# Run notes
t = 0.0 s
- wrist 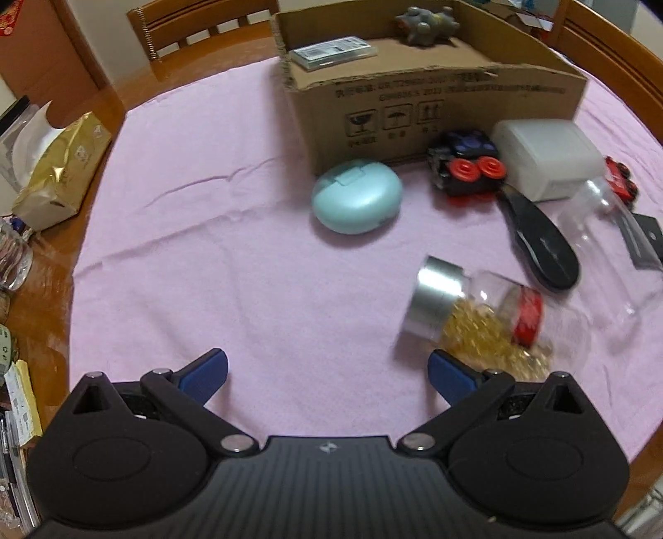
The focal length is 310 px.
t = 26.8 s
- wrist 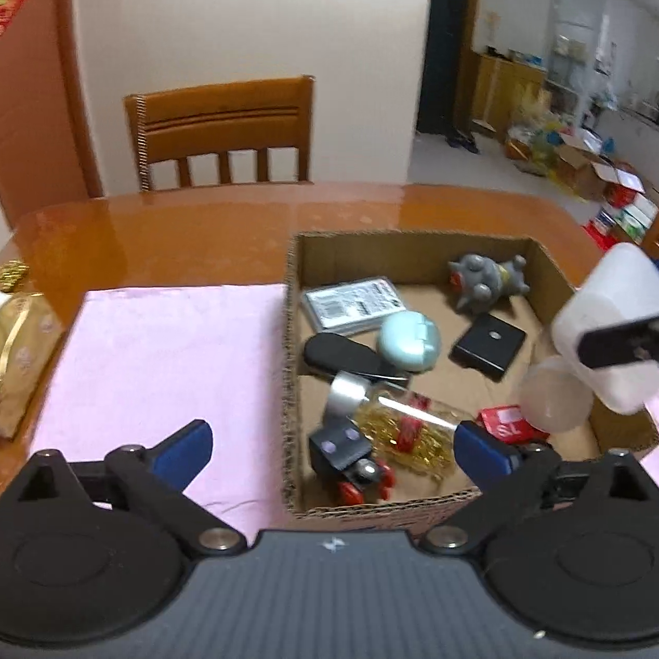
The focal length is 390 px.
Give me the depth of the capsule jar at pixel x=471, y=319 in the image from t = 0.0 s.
It's roughly 4.8 in from the lens.
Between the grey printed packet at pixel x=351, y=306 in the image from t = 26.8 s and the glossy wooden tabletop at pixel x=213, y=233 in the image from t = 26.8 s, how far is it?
Around 9.0 in, point to point.
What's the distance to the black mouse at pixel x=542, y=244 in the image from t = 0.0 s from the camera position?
About 6.4 in.
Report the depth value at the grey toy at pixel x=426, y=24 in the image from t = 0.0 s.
That's 10.3 in.
